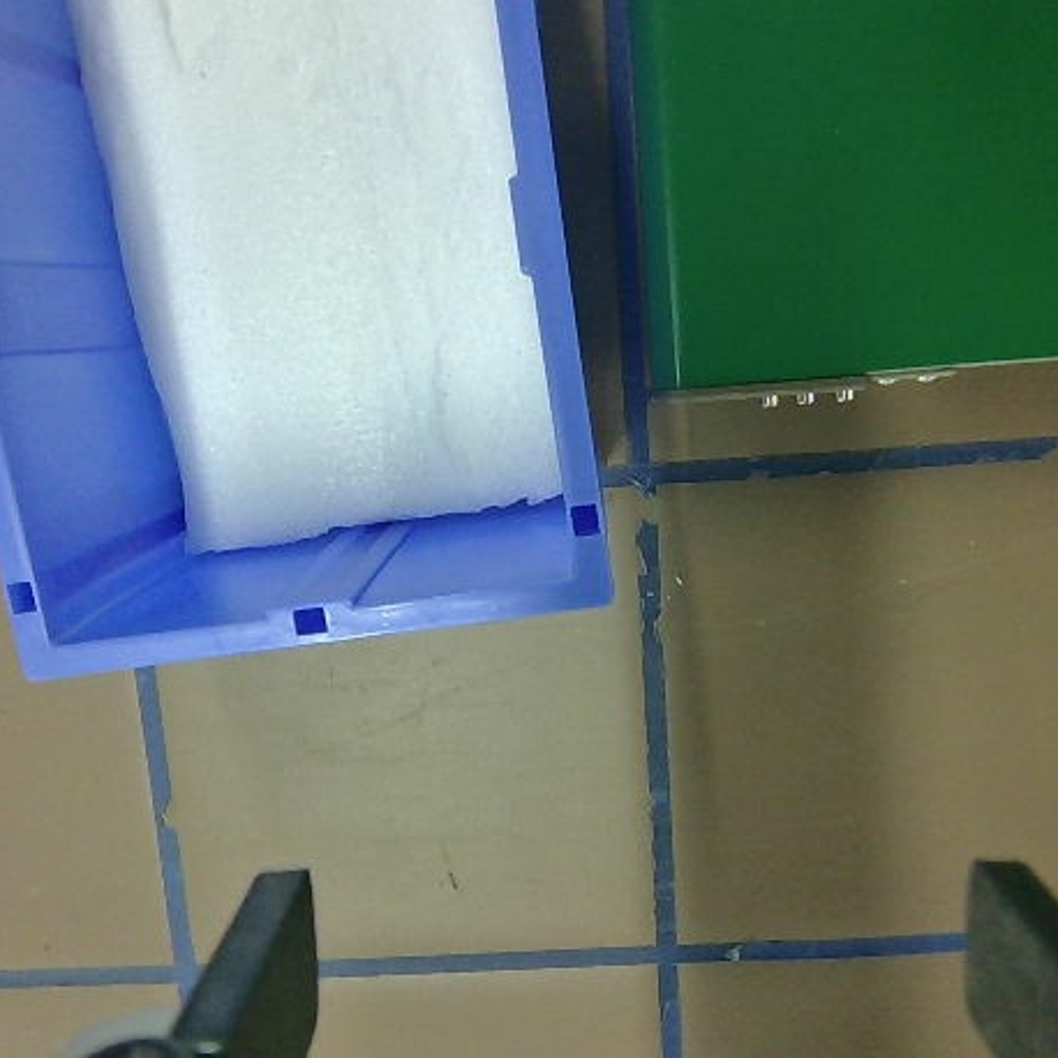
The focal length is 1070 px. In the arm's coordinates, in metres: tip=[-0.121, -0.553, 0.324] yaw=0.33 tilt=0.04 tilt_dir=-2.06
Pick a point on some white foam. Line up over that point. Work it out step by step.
White foam: pixel (303, 128)
Going straight down, the gripper lands at: (606, 602)
Gap right in the picture: about -0.117 m
Gap up in the picture: about 0.173 m
Picture right, in the arm's axes = (cos(yaw), sin(yaw)) = (cos(0.33), sin(0.33)) = (0.946, 0.324)
Picture up, in the arm's axes = (-sin(yaw), cos(yaw)) = (-0.324, 0.946)
Move = gap right * picture right + gap up * picture up = -0.117 * (0.946, 0.324) + 0.173 * (-0.324, 0.946) = (-0.167, 0.126) m
Target = tip + move = (-0.121, -0.553) + (-0.167, 0.126) = (-0.288, -0.427) m
Length of the move = sqrt((-0.167)^2 + 0.126^2) = 0.209 m
Lined up already (within 0.02 m)? 0.209 >= 0.02, so no
